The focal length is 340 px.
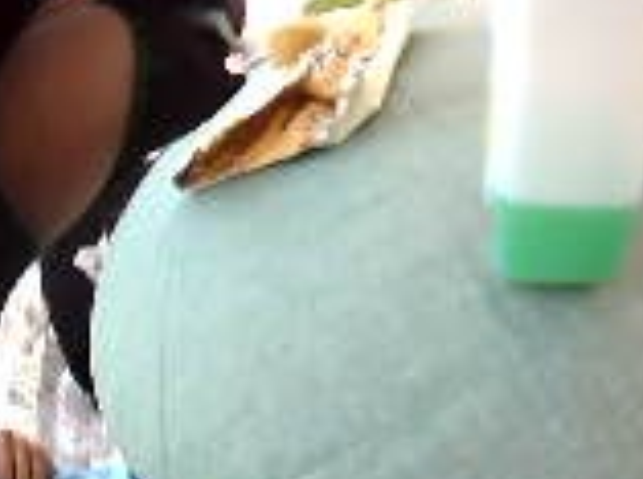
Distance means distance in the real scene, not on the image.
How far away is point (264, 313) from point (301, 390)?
5.6 centimetres

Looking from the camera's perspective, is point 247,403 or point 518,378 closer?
point 518,378

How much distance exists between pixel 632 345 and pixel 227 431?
20.1 cm

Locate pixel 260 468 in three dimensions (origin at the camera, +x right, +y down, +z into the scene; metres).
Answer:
(-0.040, 0.106, 0.141)

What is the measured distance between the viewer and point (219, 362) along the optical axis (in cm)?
19.5

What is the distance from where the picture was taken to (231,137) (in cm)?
34.6

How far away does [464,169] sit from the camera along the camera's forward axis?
17.8cm

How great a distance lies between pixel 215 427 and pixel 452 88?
0.928ft

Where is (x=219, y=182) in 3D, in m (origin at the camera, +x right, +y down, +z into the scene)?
(-0.106, -0.059, 0.340)

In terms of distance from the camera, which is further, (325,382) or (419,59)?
(419,59)

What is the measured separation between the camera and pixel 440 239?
15.9 cm

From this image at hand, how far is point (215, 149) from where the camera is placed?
35.0 centimetres

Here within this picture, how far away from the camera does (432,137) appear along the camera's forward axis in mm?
212

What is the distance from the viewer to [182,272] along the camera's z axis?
28.1 cm

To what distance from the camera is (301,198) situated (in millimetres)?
240

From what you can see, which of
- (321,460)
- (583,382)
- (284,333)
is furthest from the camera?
(284,333)

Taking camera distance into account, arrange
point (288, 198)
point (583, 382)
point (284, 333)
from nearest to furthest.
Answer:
point (583, 382) < point (284, 333) < point (288, 198)

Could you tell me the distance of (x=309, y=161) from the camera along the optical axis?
0.266m

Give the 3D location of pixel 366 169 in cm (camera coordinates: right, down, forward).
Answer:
(2.8, -4.6, 22.3)

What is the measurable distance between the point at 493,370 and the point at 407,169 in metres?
0.133

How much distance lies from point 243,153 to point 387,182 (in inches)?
7.01

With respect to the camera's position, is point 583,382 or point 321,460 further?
point 321,460
